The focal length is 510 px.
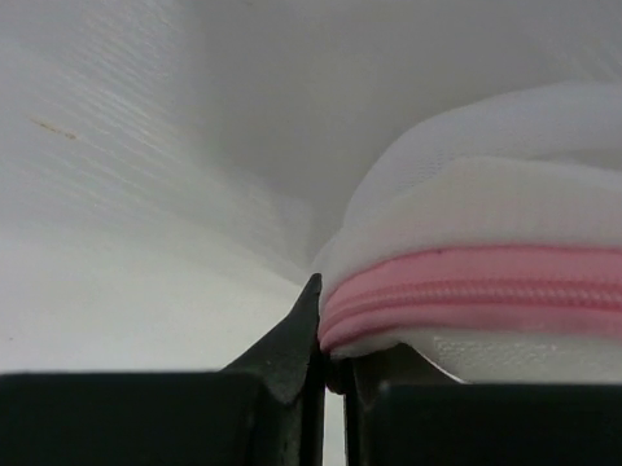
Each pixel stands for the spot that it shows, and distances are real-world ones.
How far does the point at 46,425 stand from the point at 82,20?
0.110 metres

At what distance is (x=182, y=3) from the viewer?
0.116 meters

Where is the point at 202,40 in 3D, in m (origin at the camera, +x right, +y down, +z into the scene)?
(-0.026, -0.047, 0.123)

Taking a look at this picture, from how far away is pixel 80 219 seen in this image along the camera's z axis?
16.3 centimetres

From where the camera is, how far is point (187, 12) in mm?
118

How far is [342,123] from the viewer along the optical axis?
14.4 cm

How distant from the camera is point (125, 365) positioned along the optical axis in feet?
0.748

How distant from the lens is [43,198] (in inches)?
6.12

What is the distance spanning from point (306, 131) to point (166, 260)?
0.072m

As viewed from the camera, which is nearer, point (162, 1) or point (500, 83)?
point (162, 1)

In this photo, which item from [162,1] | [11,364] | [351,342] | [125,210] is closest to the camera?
[351,342]

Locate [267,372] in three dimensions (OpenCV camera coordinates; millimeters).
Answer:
(-7, 22, 81)

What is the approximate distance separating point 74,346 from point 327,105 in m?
0.150

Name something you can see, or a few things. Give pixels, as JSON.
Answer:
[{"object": "pink zipper", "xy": [538, 294]}]

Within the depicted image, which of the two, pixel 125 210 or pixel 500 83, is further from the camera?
pixel 125 210

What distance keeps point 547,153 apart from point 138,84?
11.6 cm

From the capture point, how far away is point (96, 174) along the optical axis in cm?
15.0

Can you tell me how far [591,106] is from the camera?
143 millimetres
